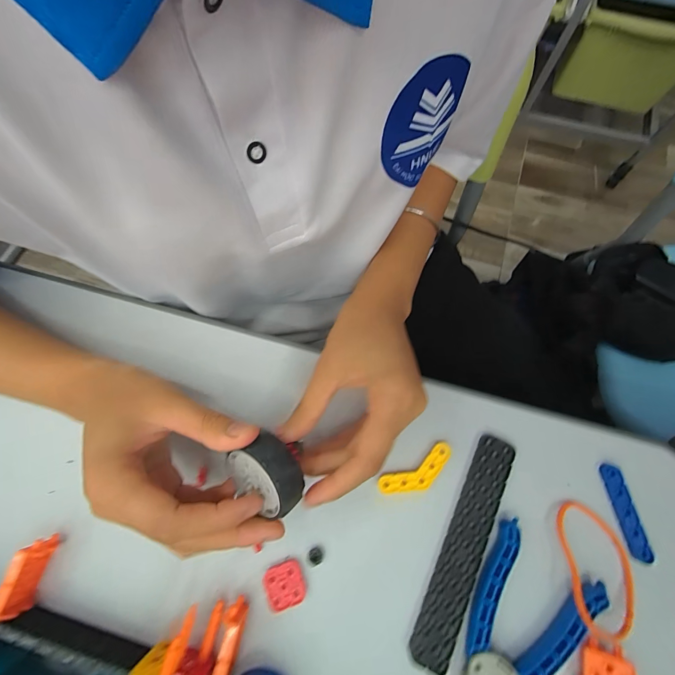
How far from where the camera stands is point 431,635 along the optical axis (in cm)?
21.4

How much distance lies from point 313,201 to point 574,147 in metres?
1.328

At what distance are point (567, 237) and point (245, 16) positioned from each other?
3.888ft

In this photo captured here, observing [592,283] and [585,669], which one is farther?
[592,283]

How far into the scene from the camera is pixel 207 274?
9.19 inches

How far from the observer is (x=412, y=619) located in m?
0.218

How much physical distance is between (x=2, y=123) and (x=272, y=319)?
0.257m

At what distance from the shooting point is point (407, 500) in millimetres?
236

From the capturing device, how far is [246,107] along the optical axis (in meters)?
0.154

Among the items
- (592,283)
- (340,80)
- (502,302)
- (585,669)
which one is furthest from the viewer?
(502,302)

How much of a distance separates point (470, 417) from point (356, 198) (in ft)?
0.588

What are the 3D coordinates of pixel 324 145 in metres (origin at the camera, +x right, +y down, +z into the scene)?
(-0.007, -0.106, 0.185)

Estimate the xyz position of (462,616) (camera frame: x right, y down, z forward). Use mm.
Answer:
(81, 180, 216)

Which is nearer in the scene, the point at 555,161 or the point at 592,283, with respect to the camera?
the point at 592,283

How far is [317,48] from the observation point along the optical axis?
0.495 ft

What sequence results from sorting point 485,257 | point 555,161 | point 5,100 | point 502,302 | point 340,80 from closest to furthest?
point 5,100, point 340,80, point 502,302, point 485,257, point 555,161

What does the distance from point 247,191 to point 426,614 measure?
28.8cm

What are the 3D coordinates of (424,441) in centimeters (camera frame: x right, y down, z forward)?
(6.5, 7.8, 25.0)

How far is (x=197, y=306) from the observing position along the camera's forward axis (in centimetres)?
28.4

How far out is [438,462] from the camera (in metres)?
0.243

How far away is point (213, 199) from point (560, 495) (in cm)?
29.6

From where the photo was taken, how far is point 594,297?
21.79 inches

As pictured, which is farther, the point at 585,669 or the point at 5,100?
the point at 585,669
